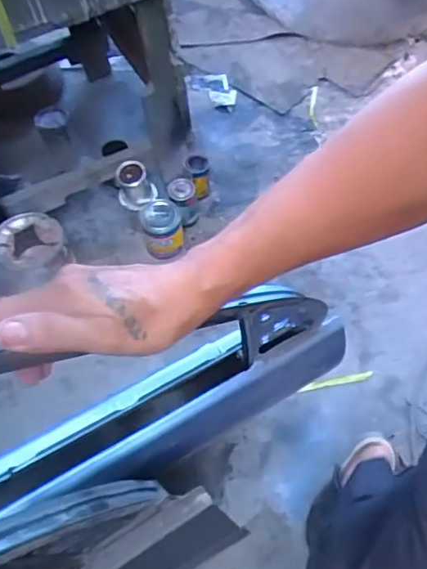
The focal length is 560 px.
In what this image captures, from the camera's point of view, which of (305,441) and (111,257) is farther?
(111,257)

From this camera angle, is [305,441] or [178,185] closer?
[305,441]

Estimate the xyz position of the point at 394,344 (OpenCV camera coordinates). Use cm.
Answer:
(43.8, 14.5, 132.4)

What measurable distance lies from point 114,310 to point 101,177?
3.894 ft

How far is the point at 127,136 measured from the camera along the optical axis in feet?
6.420

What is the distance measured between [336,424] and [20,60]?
4.413ft

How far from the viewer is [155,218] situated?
140.9cm

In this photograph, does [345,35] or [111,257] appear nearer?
[111,257]

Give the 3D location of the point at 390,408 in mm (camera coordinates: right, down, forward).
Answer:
(405, 283, 1252)

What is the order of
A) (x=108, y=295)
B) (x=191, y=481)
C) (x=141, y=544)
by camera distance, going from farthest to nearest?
(x=191, y=481)
(x=141, y=544)
(x=108, y=295)

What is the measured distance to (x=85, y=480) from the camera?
0.606 meters

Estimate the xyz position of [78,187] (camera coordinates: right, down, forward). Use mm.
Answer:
(-354, -254, 1478)

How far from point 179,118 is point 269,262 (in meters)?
1.098

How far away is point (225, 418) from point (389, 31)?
1599 millimetres

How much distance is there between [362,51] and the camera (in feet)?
6.036

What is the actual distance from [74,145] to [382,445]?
51.64 inches

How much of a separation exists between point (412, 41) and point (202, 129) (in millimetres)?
779

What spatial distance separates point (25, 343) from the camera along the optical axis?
0.340m

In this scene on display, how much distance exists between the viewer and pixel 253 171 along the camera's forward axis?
1642mm

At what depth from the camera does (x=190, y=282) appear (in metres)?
0.370

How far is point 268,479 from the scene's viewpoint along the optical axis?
122.1 centimetres

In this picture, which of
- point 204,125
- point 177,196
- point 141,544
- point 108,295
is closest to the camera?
point 108,295

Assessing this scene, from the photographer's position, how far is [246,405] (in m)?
0.721
